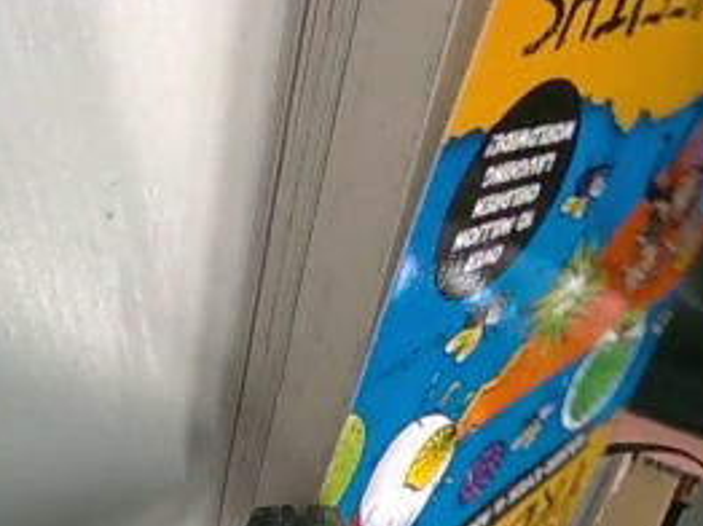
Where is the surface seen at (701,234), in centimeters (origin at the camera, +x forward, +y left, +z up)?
(23.3, -7.5, 0.5)

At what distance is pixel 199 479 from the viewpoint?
5.52 inches

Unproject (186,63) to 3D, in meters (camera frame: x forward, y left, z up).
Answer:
(0.104, 0.016, 0.019)

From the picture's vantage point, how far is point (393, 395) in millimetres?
143

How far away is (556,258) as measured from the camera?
16.8 centimetres

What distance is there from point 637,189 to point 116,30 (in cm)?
11.5

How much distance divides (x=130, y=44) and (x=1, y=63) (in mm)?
16

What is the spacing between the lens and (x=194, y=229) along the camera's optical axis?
0.116 metres

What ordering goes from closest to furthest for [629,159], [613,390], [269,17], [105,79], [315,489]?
[105,79]
[269,17]
[315,489]
[629,159]
[613,390]

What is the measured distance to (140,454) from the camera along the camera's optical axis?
0.398 feet

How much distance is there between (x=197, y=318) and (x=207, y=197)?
0.051ft

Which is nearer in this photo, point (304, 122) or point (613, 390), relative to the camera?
point (304, 122)

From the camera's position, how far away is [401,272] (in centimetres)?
12.7

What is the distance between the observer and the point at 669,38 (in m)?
0.161

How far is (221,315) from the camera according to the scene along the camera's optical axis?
0.128 m

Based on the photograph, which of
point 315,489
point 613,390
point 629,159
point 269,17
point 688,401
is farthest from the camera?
point 688,401

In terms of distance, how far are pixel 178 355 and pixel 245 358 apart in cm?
1.8

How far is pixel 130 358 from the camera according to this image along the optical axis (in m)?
0.112

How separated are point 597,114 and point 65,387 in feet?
0.285

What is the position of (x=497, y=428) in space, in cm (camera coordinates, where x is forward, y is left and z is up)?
(18.4, -2.6, -2.9)

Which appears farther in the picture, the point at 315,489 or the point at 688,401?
the point at 688,401
